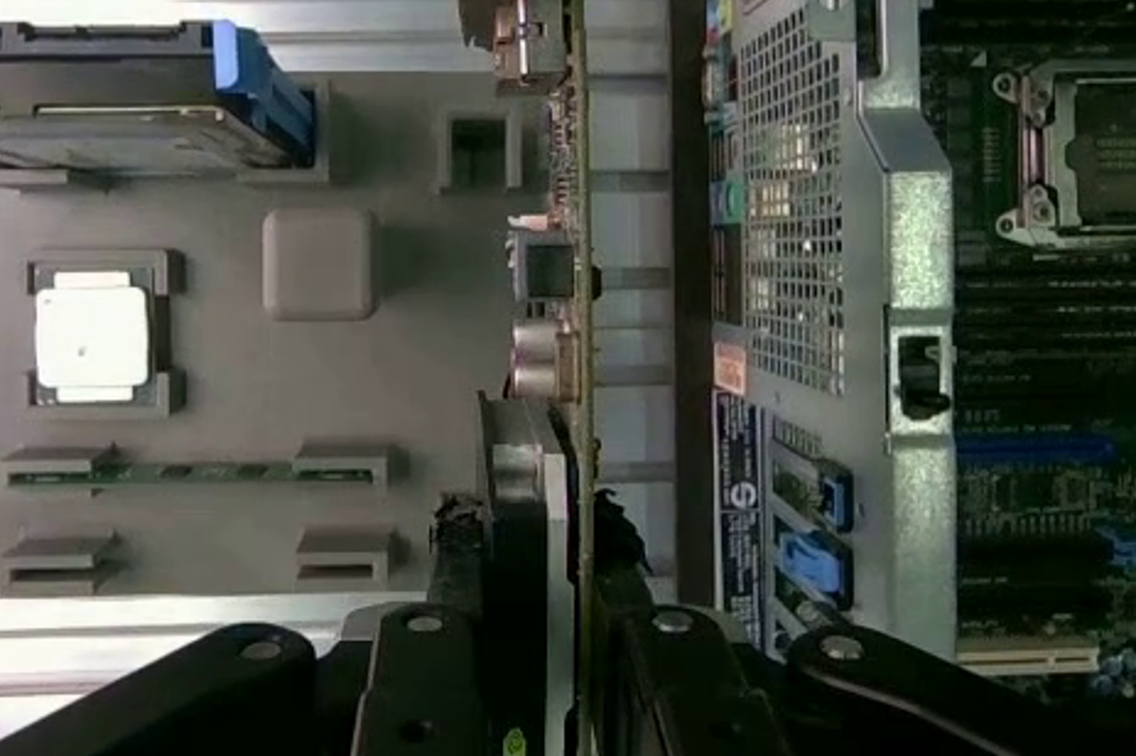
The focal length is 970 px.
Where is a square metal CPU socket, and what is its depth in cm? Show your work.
Location: (1122, 160)
Edges: (1114, 63), (1120, 250)
Size in the image = √((1120 − 1114)² + (250 − 63)²) = 187 px
Actual size ≈ 7.5 cm
Depth = focal length × actual size / size in the image = 970 × 7.5 / 187 = 38.9 cm
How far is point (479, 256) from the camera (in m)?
0.39
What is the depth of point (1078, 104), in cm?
38.3
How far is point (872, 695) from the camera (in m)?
0.09
